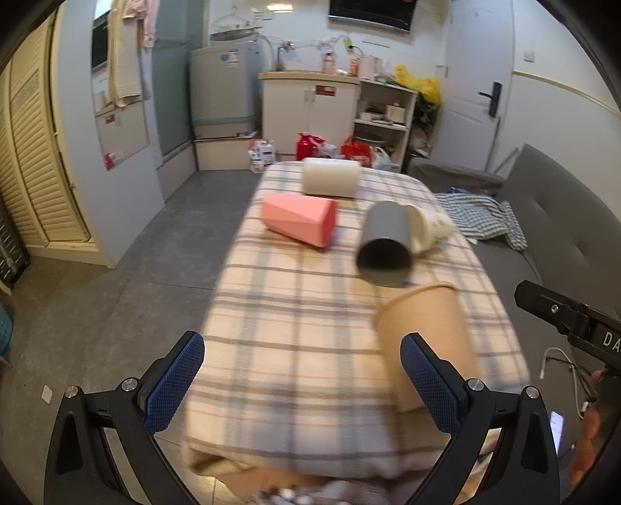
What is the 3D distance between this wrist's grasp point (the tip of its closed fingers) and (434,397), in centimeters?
8.0

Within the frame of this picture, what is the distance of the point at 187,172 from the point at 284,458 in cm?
198.4

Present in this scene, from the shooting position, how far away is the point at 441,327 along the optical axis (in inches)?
5.90

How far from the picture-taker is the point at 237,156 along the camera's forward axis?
1724 millimetres

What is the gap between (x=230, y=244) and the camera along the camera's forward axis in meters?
1.097

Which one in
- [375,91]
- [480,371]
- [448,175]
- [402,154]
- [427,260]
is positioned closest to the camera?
[480,371]

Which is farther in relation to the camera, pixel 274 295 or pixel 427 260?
pixel 427 260

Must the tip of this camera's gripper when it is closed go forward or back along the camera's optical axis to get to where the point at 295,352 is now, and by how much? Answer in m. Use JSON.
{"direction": "forward", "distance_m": 0.081}

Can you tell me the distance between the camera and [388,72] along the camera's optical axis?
134.8cm

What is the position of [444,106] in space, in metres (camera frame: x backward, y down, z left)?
(-1.427, -1.380, -1.232)

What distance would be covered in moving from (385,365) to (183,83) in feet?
6.774

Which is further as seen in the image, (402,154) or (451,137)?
(402,154)

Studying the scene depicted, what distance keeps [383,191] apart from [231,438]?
0.497 metres

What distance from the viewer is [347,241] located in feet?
1.109

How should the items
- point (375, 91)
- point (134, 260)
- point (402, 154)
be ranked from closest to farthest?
1. point (134, 260)
2. point (375, 91)
3. point (402, 154)

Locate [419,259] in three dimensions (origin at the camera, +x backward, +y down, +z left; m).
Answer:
(-0.319, -0.010, -0.172)

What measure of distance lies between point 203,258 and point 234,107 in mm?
1227

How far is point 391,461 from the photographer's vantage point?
13.4 cm

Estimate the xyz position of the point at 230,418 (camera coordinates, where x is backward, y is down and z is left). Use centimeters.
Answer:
(-16.2, 12.6, 5.9)

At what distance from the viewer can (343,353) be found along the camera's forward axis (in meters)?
0.214

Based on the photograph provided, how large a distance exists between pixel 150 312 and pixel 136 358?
20.2 centimetres

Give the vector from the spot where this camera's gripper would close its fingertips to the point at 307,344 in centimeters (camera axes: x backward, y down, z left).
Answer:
(-8.9, 4.0, -0.6)

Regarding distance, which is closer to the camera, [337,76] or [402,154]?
[337,76]

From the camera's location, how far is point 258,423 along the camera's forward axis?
16.1cm

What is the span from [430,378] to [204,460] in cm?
18.6

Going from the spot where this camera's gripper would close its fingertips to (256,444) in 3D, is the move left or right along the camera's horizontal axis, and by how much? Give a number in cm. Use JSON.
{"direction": "left", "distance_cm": 3.5}

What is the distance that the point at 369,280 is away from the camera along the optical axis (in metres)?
0.280
